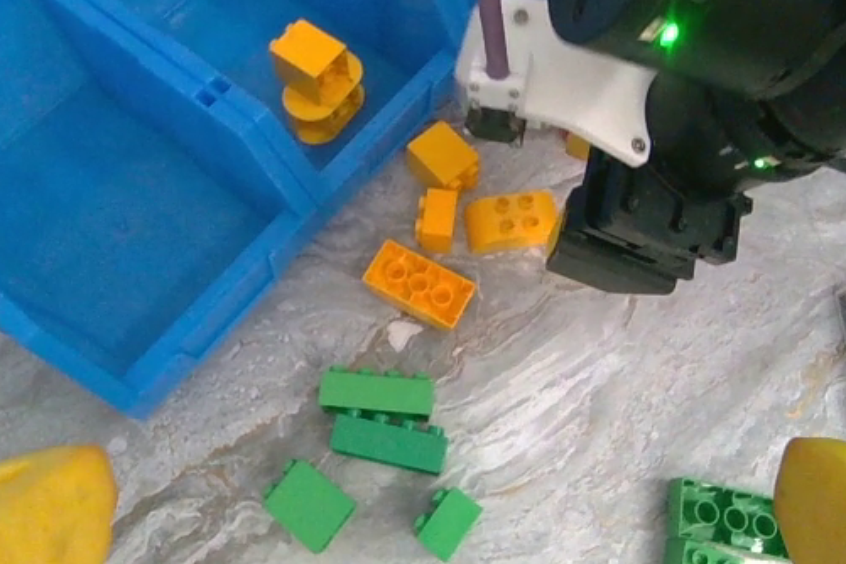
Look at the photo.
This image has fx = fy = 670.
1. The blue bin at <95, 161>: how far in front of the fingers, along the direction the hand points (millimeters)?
363 mm
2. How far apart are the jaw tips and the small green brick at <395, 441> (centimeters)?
28.3 cm
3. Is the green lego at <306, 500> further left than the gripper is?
yes
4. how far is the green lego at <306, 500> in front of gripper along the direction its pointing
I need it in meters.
0.183 m
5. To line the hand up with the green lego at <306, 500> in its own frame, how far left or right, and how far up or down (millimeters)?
70 mm left, 207 mm down
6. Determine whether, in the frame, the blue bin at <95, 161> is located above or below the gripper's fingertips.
above
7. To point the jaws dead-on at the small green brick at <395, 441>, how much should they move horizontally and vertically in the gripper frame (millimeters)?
24 mm left, 189 mm down
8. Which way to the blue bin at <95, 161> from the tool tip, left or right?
left
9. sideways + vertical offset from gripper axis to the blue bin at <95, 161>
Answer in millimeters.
240 mm left, 82 mm down
